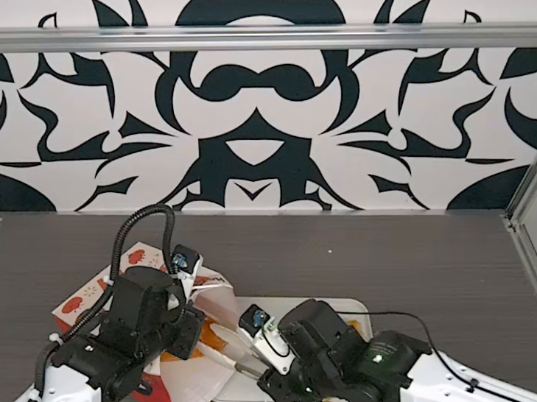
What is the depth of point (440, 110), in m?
1.082
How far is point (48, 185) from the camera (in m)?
1.217
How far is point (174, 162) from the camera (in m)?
1.166
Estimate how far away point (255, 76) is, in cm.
102.3
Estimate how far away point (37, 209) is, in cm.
127.4
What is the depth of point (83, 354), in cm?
59.1
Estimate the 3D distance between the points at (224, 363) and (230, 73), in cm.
52.8
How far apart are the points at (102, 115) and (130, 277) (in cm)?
56.9
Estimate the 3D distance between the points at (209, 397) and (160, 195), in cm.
51.5
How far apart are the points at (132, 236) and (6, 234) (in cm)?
74.5
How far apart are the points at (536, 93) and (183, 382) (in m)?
0.845
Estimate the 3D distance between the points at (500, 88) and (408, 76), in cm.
18.0
